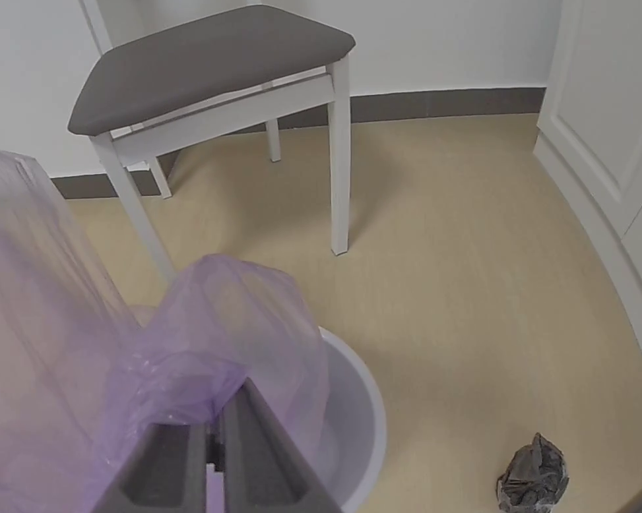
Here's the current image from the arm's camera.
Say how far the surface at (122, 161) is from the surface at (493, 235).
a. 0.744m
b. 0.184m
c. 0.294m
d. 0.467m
a
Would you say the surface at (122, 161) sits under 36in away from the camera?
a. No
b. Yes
b
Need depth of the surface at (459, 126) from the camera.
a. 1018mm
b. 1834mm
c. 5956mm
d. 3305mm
a
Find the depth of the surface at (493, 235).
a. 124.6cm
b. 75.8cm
b
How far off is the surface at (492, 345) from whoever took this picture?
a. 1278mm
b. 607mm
b
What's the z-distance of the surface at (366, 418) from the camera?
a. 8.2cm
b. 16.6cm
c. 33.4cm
c
